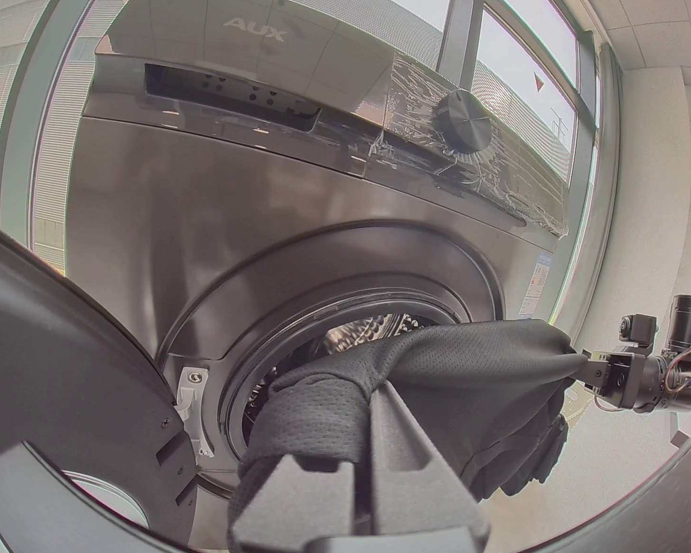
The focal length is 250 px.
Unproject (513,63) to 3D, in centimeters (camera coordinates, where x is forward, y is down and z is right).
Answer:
(89.5, -119.8, 96.6)

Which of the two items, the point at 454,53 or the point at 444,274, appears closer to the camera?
the point at 444,274

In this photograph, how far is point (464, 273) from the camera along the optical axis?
25.6cm

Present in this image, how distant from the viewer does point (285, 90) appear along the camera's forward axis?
12.5 centimetres

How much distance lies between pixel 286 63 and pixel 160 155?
100 mm

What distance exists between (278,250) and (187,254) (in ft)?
0.211

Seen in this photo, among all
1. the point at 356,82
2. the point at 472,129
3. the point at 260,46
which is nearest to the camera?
the point at 260,46

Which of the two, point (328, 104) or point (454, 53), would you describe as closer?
point (328, 104)

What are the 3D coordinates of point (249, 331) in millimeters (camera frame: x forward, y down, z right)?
(193, 46, -78)

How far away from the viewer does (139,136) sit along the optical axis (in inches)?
4.37

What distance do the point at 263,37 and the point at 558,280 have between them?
2.184 metres

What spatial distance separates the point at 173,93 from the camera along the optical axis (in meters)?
0.108

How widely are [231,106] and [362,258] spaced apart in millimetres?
150

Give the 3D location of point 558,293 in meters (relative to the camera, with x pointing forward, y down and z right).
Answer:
(1.507, 0.172, 1.626)

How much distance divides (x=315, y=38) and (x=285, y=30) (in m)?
0.022

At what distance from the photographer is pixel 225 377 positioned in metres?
0.200

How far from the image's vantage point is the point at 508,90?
926 millimetres

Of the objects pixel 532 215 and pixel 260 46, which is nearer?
pixel 260 46

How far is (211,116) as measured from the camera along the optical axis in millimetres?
122

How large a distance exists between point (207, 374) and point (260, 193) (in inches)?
6.27

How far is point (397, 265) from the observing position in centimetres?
22.3

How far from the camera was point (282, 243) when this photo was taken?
17.1 centimetres

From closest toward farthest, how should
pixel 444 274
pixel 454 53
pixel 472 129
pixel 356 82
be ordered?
pixel 356 82, pixel 472 129, pixel 444 274, pixel 454 53
